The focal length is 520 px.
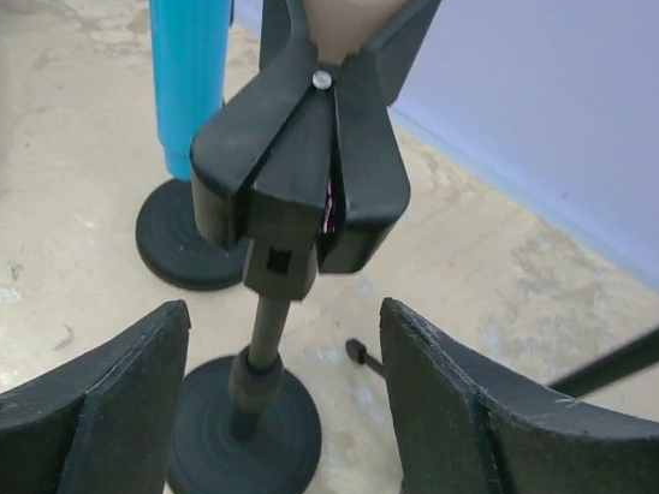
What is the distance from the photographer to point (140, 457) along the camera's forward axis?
0.097m

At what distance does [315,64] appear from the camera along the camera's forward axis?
0.338 ft

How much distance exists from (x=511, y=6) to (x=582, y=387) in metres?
0.361

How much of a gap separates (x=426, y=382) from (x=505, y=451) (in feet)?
0.103

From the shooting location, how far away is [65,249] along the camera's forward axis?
15.54 inches

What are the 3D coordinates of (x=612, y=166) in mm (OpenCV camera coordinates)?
(252, -72, 486)

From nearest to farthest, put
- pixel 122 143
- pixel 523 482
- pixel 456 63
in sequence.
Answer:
pixel 523 482 < pixel 122 143 < pixel 456 63

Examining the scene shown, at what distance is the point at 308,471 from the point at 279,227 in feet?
0.924

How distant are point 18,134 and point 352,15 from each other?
44.1 cm

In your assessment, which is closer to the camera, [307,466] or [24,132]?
[307,466]

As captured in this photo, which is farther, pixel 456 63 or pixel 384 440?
pixel 456 63

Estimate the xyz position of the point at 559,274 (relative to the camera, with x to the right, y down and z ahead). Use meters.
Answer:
(0.206, 0.025, 0.486)

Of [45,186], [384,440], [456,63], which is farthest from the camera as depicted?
[456,63]

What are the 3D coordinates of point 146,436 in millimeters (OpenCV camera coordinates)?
(-36, 37, 100)

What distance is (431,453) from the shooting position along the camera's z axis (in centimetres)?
9.5

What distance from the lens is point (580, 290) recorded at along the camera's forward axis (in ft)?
1.581

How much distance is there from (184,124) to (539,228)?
15.00 inches

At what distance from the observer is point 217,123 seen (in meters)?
0.092

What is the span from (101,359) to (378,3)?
0.293 ft

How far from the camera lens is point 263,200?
9.1 cm

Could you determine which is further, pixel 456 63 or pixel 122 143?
pixel 456 63

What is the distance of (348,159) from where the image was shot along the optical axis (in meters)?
0.094

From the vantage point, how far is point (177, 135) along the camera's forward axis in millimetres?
246
